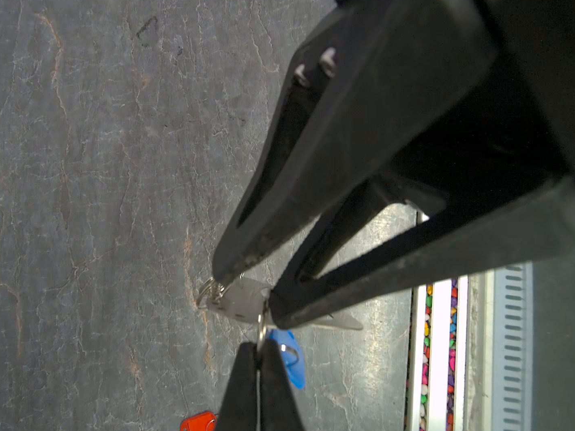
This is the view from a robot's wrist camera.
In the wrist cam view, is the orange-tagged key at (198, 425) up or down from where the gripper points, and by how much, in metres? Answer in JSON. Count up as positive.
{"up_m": -0.299}
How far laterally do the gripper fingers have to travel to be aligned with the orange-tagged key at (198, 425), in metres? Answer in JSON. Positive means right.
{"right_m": -0.066}
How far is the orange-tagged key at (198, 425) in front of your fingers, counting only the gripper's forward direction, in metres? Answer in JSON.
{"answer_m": 0.128}
